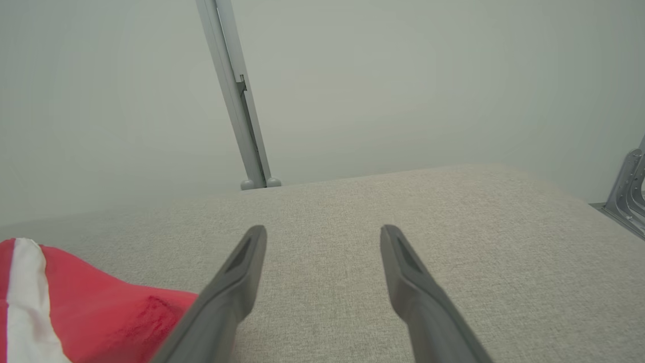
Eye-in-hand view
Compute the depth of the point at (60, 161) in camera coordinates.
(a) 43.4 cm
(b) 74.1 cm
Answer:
(b) 74.1 cm
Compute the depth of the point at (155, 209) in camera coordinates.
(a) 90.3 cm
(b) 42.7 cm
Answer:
(b) 42.7 cm
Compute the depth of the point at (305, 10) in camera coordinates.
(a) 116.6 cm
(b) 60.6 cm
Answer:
(b) 60.6 cm
